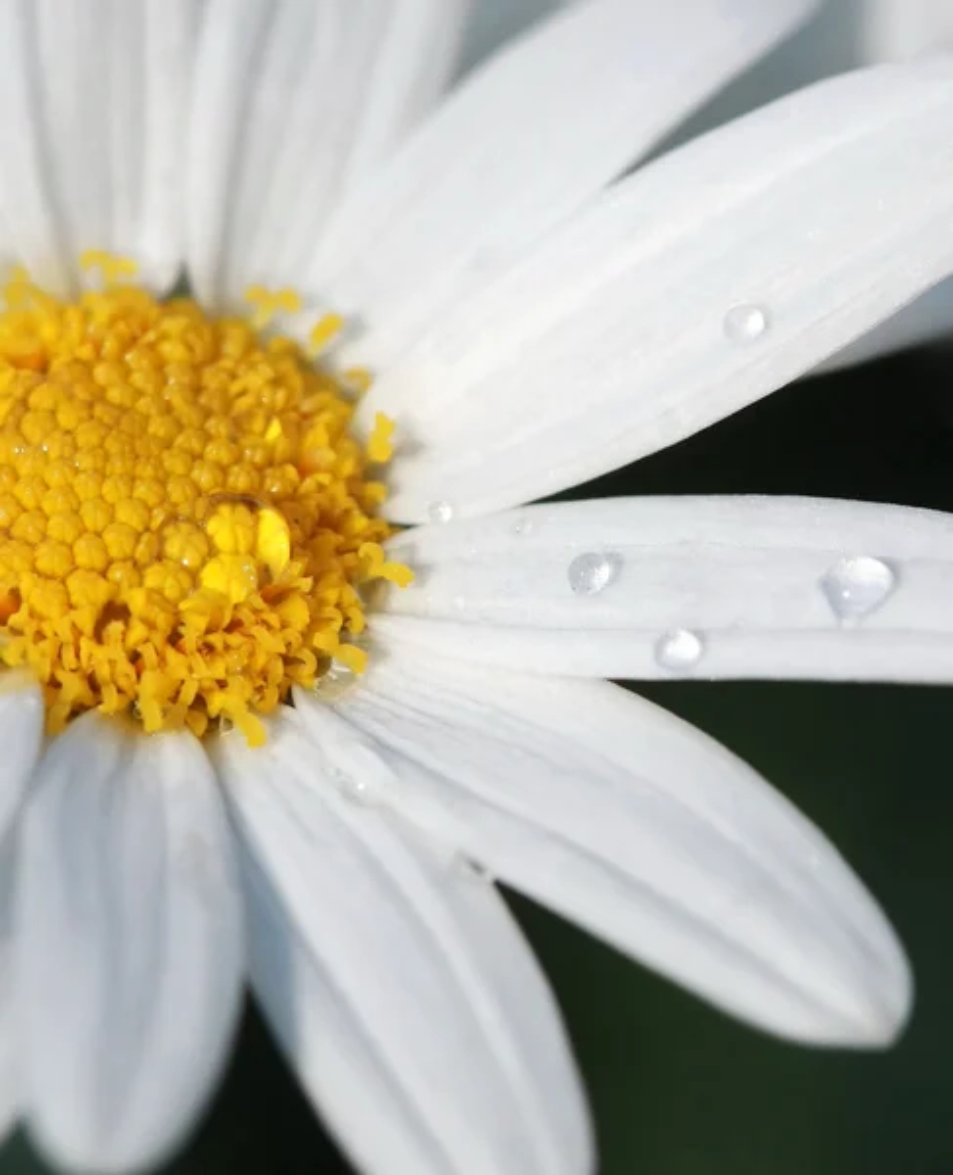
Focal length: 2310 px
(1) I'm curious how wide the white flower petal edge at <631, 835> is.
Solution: The width of the white flower petal edge at <631, 835> is 0.6 cm.
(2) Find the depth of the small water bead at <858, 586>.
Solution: The depth of the small water bead at <858, 586> is 6.6 cm.
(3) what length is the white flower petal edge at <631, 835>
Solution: The physical length of the white flower petal edge at <631, 835> comes to roughly 1.9 cm.
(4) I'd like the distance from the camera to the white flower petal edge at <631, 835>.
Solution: The photo places the white flower petal edge at <631, 835> at a depth of 6.3 cm.
